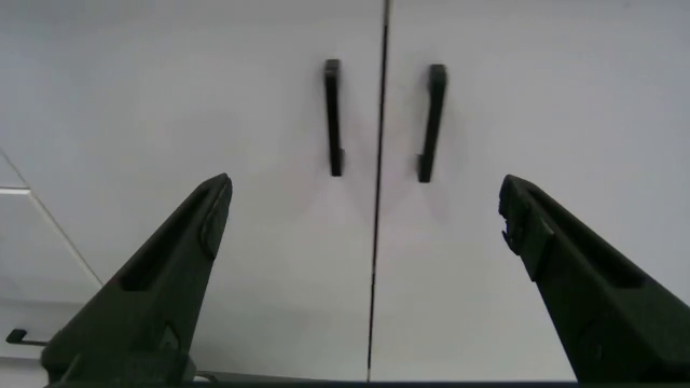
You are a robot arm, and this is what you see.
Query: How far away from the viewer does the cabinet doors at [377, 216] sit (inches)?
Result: about 16.2 in
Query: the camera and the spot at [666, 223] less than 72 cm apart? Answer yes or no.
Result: yes
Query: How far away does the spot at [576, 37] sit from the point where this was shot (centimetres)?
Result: about 27.4 cm
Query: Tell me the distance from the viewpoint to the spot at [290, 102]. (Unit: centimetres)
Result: about 32.3 cm
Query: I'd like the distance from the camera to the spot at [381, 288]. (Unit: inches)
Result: about 19.7 in
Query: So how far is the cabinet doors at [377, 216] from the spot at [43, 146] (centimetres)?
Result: about 36.4 cm
